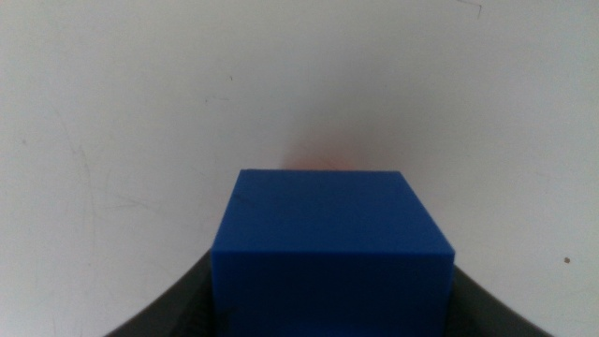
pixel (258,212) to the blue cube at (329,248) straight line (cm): 3
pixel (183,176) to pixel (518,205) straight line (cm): 20
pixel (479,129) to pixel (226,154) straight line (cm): 15
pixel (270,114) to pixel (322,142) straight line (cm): 3
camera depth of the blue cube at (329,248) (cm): 10
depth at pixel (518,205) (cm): 25
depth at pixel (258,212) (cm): 12
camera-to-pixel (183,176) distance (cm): 25
